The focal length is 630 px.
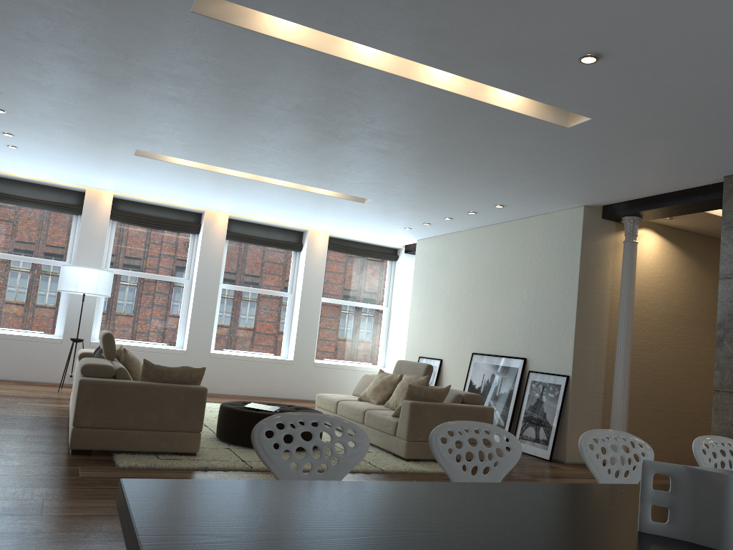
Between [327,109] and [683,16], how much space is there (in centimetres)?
278

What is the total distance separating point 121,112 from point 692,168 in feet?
17.4

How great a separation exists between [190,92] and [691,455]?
7320 mm

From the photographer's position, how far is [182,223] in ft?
35.0

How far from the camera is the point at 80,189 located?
990 cm

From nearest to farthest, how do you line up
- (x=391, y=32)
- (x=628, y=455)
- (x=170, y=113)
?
1. (x=628, y=455)
2. (x=391, y=32)
3. (x=170, y=113)

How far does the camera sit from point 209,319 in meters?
10.5

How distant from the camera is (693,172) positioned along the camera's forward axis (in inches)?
232

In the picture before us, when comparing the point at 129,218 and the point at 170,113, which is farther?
the point at 129,218

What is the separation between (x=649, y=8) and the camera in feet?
10.9

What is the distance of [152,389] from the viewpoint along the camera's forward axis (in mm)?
5158

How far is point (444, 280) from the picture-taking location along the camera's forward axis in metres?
10.2

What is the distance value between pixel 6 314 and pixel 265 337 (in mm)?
4039

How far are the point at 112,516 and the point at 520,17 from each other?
359 cm

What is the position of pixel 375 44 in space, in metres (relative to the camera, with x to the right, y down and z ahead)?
(0.06, -1.47, 4.06)

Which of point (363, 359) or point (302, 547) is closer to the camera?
point (302, 547)

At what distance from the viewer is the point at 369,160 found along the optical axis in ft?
21.8

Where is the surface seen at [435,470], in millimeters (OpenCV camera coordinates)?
(630, 1785, 5788)

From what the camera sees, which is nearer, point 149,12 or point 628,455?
point 628,455

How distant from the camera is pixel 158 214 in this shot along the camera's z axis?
1057cm

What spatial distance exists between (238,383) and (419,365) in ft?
14.0

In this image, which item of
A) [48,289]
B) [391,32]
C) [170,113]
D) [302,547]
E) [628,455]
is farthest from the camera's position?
[48,289]

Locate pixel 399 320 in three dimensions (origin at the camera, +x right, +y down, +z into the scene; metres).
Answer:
(0.62, 0.86, 12.03)
